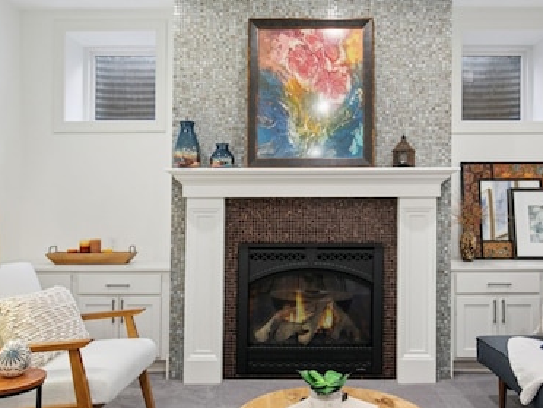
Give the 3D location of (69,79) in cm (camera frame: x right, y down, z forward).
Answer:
(-164, -102, 435)

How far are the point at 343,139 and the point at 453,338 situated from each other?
5.20 feet

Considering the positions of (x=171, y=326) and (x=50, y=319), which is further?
(x=171, y=326)

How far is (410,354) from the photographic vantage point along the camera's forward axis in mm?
3270

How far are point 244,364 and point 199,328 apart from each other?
15.6 inches

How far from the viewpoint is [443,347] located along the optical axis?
11.0ft

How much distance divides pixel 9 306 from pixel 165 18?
268 cm

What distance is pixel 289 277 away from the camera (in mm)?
3465

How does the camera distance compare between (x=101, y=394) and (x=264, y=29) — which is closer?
(x=101, y=394)

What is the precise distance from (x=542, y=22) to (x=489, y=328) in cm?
249

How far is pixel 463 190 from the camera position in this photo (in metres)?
3.91

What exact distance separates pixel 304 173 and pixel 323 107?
49cm

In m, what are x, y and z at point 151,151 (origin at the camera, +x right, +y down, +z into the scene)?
(-0.96, -0.42, 4.20)

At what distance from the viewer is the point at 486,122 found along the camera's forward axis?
3951 mm

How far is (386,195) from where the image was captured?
3.30 metres

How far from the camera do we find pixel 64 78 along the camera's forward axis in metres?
4.30

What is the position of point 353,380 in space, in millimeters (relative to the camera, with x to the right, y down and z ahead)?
(565, 1202, 3317)

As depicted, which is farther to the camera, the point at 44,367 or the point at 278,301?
the point at 278,301

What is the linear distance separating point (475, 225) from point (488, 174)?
16.9 inches

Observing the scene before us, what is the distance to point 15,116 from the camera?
4234mm

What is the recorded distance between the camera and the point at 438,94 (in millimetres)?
3381
